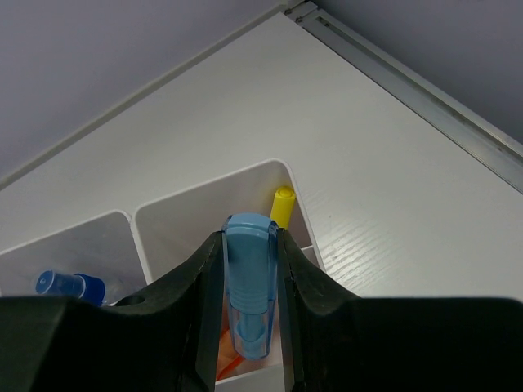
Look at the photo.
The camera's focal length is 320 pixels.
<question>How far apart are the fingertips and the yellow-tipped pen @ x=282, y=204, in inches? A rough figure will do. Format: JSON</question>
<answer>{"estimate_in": 2}</answer>
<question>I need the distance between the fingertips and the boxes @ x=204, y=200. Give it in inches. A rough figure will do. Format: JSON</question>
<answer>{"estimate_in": 2}</answer>
